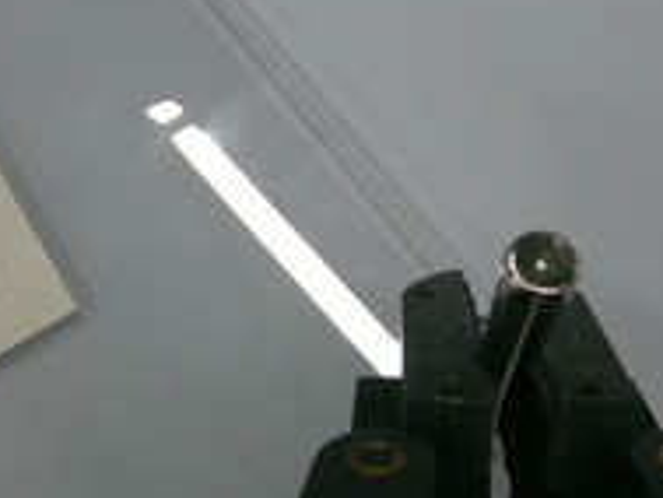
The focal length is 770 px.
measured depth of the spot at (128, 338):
131 mm
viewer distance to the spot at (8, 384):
130 mm
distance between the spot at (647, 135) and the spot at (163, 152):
91 mm
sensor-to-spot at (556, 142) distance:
141 mm
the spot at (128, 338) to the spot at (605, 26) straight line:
110 mm
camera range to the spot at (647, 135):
140 mm
